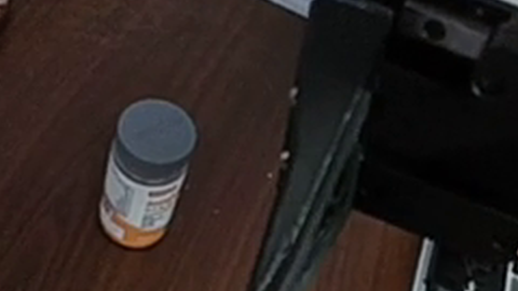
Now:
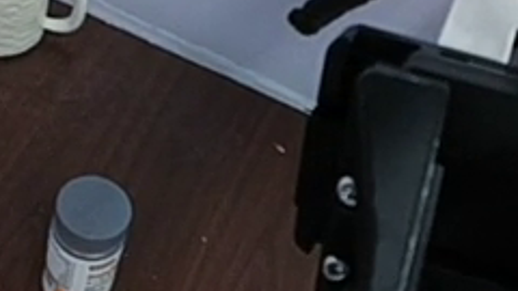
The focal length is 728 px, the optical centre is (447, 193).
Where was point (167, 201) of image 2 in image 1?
[233, 135]
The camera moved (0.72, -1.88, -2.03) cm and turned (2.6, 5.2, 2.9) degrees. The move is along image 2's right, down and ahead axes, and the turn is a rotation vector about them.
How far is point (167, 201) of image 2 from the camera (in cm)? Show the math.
In image 1: (233, 135)
Lens distortion: too large to triangulate
Depth ≈ 59.9 cm
